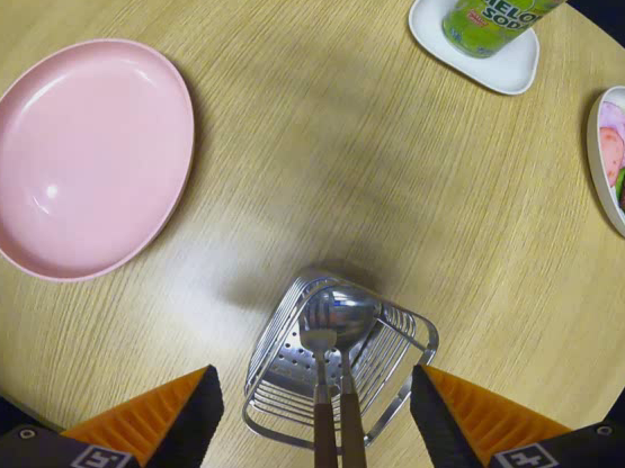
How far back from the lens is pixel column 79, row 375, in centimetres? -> It's 23.8 cm away.
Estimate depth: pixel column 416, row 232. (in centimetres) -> Depth: 26.4 cm.
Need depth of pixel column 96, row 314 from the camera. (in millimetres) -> Approximately 240 mm.
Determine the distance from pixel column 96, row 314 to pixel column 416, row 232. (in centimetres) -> Estimated: 25.2 cm.
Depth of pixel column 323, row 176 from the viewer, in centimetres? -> 26.0 cm, roughly.
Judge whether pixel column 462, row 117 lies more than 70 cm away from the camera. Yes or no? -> No
